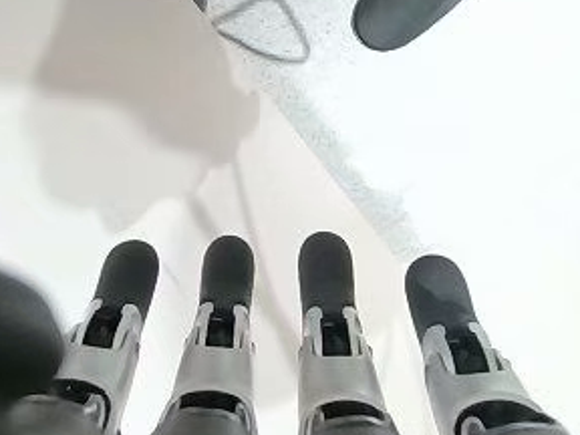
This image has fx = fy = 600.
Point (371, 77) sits 578 millimeters from the camera.
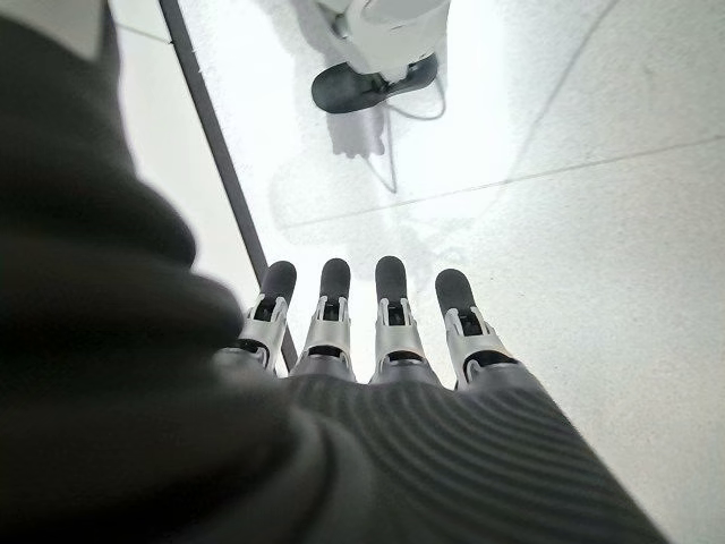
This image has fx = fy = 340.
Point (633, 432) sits 613 millimeters from the camera.
